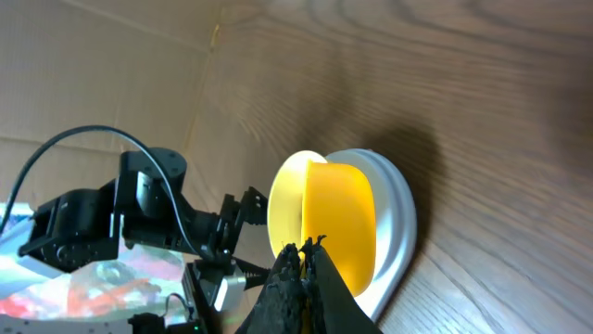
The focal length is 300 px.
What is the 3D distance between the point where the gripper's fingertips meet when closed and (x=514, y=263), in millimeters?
197

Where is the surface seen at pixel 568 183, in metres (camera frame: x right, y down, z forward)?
(0.178, 0.012, 0.193)

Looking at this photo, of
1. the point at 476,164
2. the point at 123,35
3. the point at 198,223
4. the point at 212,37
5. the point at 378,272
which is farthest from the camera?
the point at 212,37

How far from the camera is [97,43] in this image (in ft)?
2.63

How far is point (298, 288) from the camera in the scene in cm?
7.3

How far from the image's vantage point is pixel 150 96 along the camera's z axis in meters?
0.91

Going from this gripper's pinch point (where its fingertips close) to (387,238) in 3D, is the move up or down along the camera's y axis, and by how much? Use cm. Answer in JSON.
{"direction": "down", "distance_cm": 2.8}

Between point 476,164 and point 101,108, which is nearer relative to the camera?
point 476,164

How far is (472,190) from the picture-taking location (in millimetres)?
241

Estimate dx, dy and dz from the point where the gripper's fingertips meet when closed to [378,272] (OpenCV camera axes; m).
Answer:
(0.075, 0.059, 0.170)

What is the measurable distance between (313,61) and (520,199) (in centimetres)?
33.2

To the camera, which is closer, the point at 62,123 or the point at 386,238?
the point at 386,238

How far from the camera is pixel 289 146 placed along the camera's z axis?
0.48m

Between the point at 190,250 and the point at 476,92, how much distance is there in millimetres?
349

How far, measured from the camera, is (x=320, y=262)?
0.08m

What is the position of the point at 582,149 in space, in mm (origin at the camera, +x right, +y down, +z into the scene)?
(184, -10, 190)

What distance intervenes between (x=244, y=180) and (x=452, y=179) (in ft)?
1.37

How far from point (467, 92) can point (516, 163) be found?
0.07m

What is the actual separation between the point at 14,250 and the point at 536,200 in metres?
0.47

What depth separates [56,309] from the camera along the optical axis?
3.517ft

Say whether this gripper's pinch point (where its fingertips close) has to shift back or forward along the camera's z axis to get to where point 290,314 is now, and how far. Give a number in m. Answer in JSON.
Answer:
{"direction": "back", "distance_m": 0.030}

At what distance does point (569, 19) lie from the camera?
0.676 ft

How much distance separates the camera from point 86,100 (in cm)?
84.2

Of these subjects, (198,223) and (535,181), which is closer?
(535,181)

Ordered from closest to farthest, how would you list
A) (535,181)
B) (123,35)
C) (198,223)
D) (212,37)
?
(535,181) < (198,223) < (123,35) < (212,37)

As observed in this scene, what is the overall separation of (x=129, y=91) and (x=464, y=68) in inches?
35.26

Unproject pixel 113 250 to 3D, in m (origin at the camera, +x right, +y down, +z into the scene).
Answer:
(-0.203, 0.095, 0.335)
